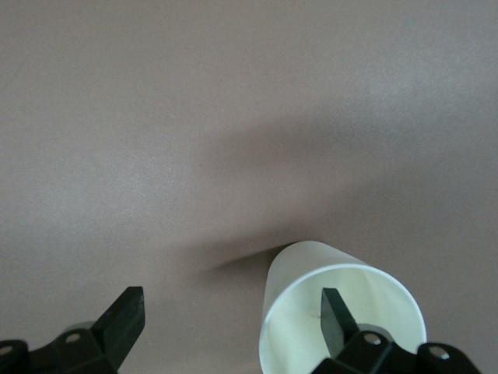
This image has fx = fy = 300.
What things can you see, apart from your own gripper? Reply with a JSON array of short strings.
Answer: ["white cup", "plain grey-beige surface"]
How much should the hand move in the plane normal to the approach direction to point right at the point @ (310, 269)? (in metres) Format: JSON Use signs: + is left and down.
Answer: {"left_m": -0.038, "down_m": -0.027}
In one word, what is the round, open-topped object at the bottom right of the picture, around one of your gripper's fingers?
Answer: Cup
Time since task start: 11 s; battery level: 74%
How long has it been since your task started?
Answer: 11 seconds
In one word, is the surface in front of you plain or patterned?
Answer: Plain
